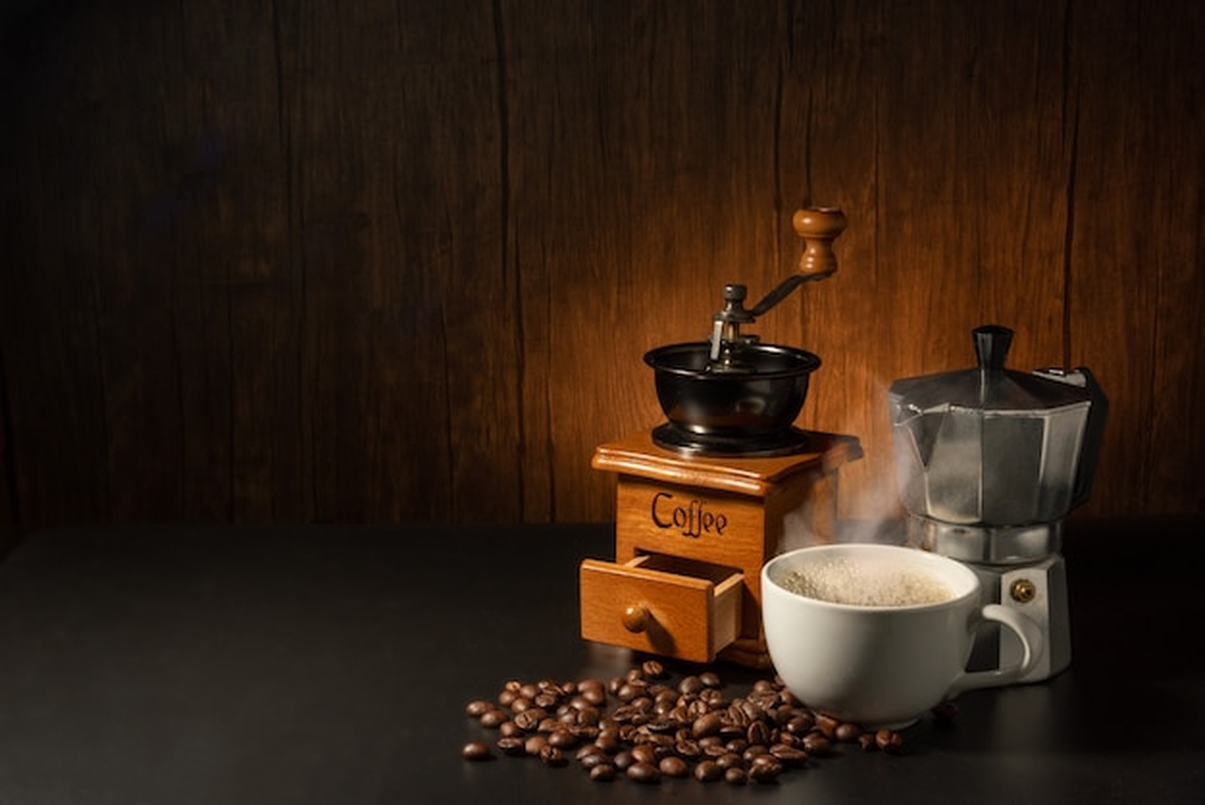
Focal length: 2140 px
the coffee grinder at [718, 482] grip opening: 114 millimeters.
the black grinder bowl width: 69 millimeters.
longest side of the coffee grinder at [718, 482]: 222 millimeters.
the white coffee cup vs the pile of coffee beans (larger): The pile of coffee beans.
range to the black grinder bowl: 1004 millimeters.
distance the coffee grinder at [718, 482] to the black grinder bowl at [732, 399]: 42 millimeters.
